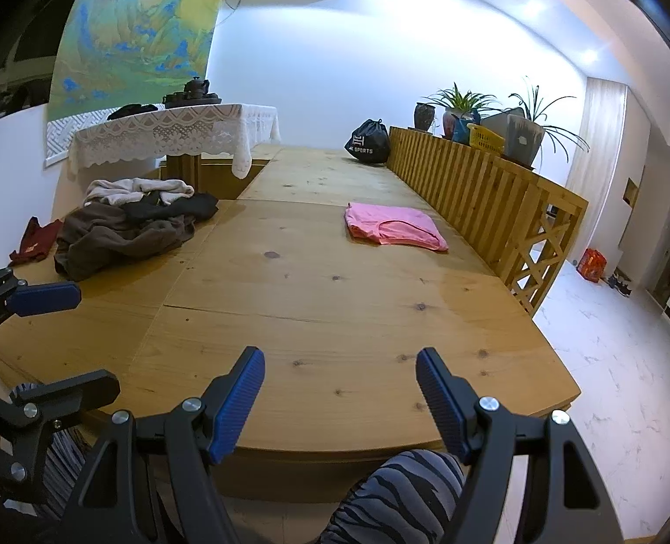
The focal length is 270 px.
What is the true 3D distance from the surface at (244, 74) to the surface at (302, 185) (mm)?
About 1405mm.
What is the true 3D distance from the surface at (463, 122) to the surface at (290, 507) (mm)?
About 1323mm.
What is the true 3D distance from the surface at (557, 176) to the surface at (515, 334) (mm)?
About 2784mm.
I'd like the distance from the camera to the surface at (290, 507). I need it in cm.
About 43.8cm.
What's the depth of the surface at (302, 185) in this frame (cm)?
About 95.2cm.
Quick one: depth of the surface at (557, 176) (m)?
About 1.980m.
